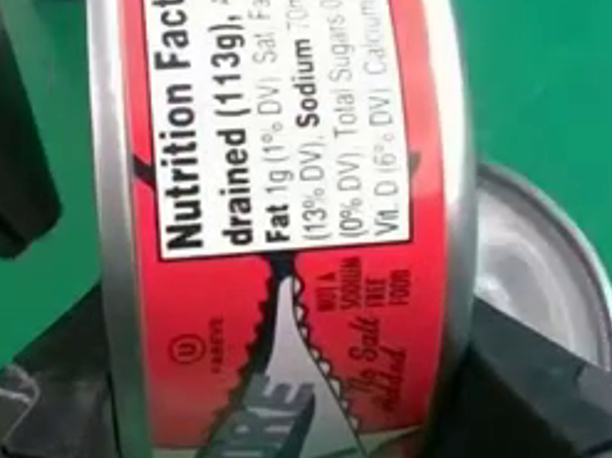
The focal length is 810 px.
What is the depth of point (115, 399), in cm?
7.5
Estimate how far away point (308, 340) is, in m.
0.072
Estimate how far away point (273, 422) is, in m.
0.076
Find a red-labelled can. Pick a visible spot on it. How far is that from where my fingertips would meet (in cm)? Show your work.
Where the fingertips would meet: at (283, 305), depth ~ 10.9 cm
Red-labelled can: at (286, 137), depth ~ 7.0 cm
Forward = object depth - fingertip depth = 7.0 - 10.9 = -3.9 cm
Right of the fingertips ~ -0.4 cm
Down from the fingertips ~ -2.1 cm
Distance = sqrt(forward**2 + right**2 + down**2) = sqrt((-3.9)**2 + (-0.4)**2 + (-2.1)**2) = 4.4 cm
